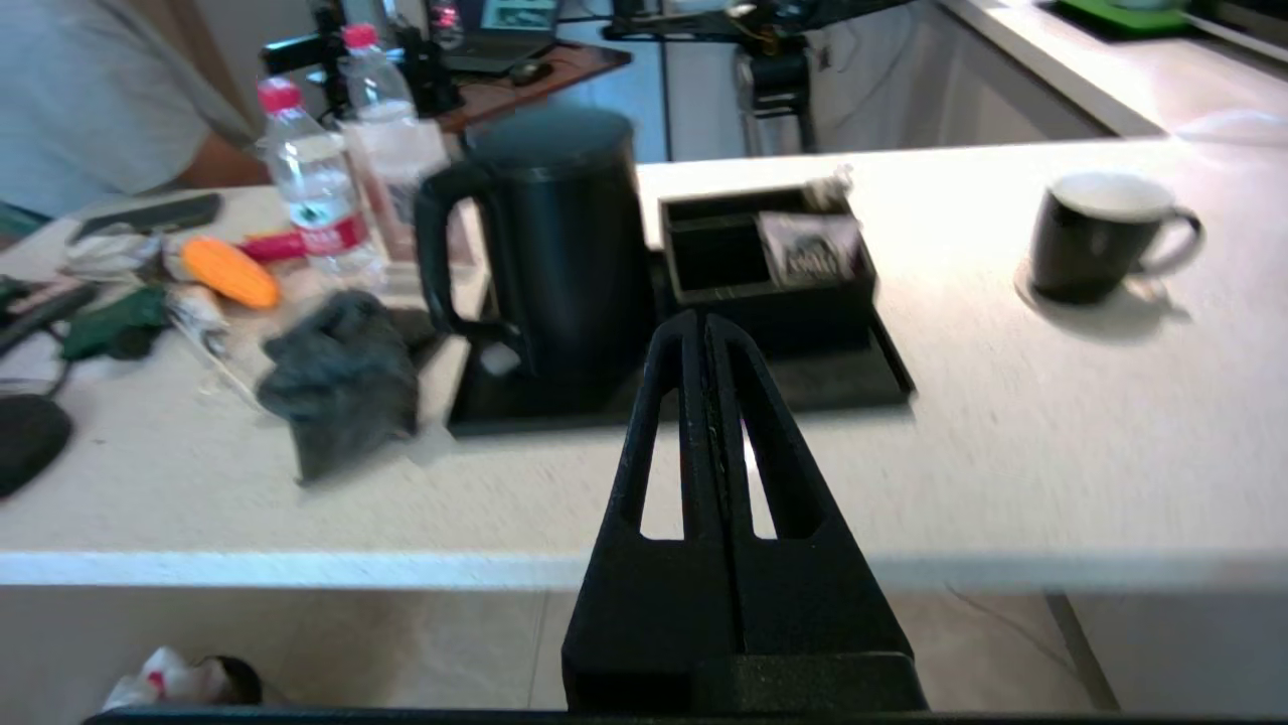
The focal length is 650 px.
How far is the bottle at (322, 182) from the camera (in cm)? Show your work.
True size ≈ 6.0 cm
Edges: (284, 198), (348, 173)
Apparent size = √((348 - 284)² + (198 - 173)²) = 69 px
Depth = focal length · true size / apparent size = 650 · 6.0 / 69 = 56.5 cm
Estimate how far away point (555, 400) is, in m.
0.521
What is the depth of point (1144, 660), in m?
0.948
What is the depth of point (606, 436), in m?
0.495
